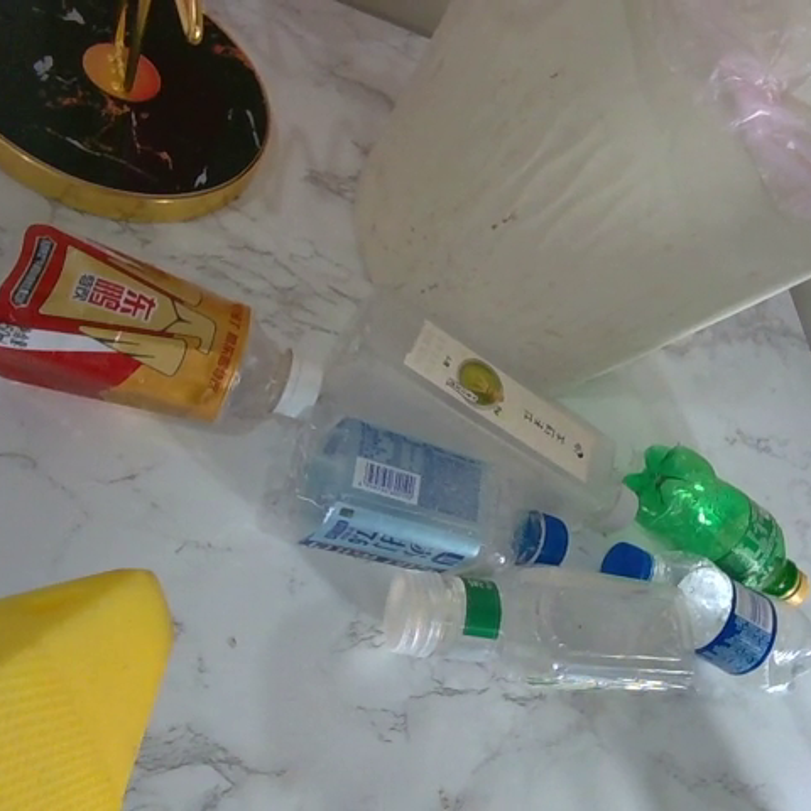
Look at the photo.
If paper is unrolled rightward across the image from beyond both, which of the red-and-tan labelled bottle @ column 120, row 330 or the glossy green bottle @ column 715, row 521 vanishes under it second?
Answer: the glossy green bottle
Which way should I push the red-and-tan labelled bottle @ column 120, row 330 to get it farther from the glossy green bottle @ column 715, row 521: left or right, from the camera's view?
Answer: left
